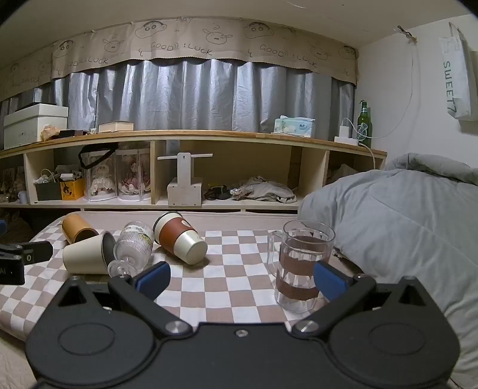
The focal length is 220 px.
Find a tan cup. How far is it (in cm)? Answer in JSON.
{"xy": [175, 234], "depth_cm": 41.8}
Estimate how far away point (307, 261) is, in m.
0.28
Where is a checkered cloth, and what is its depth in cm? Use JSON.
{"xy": [231, 288], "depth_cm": 36.9}
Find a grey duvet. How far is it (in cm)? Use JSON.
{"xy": [407, 217], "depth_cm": 43.6}
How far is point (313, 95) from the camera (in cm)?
107.3
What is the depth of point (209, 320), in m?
0.30
